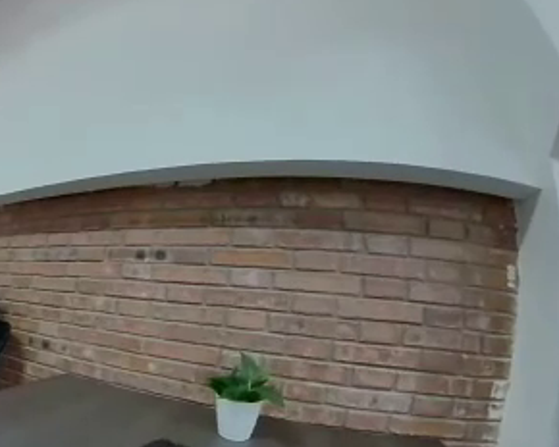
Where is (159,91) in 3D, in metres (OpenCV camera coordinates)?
(-0.330, -0.420, 0.838)

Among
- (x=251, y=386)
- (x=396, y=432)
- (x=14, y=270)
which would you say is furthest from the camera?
(x=14, y=270)

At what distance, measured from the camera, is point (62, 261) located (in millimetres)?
827

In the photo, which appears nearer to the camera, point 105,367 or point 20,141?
point 105,367

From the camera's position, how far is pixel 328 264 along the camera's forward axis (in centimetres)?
81.2

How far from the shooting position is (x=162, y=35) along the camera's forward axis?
91.3 centimetres

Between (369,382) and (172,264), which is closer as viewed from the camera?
(369,382)

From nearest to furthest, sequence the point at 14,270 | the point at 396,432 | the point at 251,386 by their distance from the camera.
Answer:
1. the point at 251,386
2. the point at 396,432
3. the point at 14,270

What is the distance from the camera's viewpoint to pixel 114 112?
0.827m

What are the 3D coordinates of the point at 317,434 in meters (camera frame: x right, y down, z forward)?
(0.130, 0.492, 0.619)

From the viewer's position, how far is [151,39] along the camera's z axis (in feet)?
2.991

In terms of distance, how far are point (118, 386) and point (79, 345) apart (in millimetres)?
208

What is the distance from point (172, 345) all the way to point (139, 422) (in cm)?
26.9

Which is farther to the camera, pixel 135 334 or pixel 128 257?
pixel 128 257

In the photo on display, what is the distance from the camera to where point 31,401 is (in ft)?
1.378

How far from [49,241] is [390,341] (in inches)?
46.00

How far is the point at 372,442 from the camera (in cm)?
61.4

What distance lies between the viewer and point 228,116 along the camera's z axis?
79.5cm

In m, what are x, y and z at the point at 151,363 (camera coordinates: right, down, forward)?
(-0.356, 0.407, 0.723)

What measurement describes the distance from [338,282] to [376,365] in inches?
9.31

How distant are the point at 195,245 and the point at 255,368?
1.333ft

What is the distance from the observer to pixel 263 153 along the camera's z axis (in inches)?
29.91

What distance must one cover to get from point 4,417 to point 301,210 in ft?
2.982
